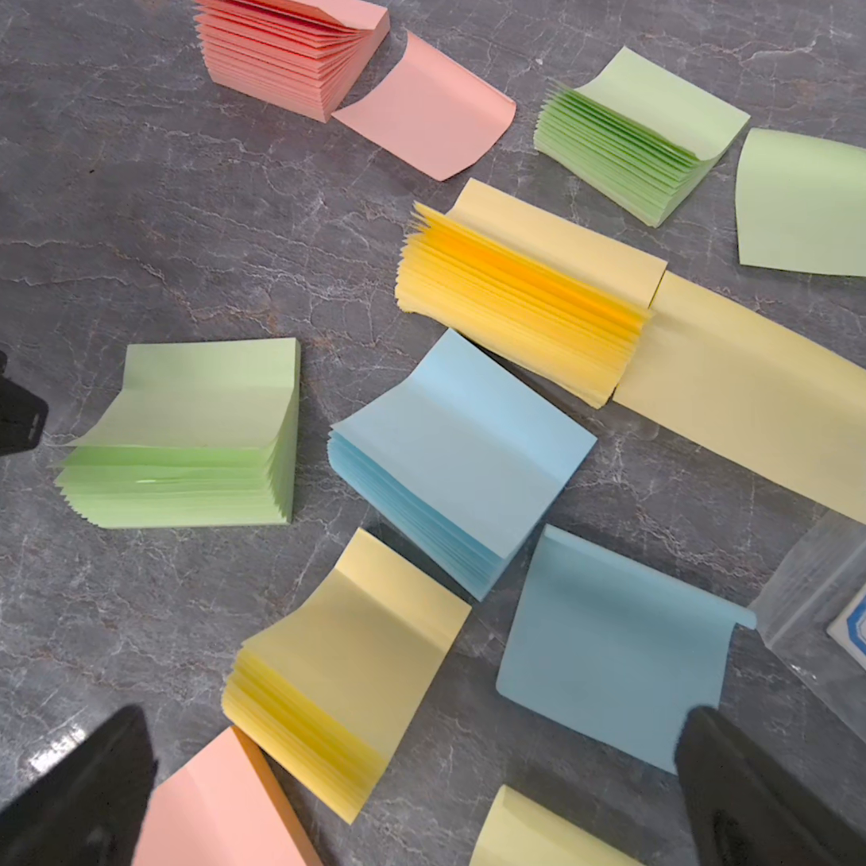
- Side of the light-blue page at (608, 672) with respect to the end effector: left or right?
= right
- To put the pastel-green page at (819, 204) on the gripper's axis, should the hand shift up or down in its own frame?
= up
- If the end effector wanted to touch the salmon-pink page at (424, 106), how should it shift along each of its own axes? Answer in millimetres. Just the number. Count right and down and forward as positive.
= 4, -107, 288
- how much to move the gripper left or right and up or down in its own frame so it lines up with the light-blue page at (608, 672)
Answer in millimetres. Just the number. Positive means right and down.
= 71, 74
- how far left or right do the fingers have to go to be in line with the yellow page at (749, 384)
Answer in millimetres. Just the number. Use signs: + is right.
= 145
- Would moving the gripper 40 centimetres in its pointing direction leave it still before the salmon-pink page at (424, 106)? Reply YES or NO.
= NO
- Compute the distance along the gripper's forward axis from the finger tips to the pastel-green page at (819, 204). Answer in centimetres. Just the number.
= 22.6
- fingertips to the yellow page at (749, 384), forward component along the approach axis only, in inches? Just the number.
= 6.2
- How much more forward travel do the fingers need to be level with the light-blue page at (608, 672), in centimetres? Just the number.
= 7.9
